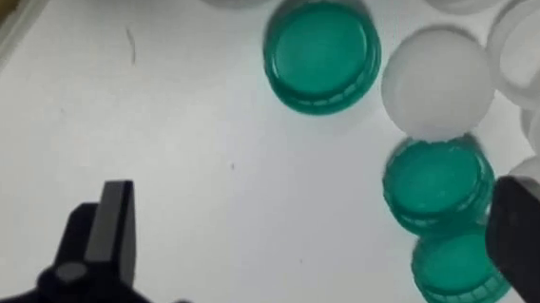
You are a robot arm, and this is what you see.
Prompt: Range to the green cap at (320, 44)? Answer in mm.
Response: The camera is 229 millimeters from the green cap at (320, 44).

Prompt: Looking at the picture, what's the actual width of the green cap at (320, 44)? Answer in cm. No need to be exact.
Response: Something like 4 centimeters.

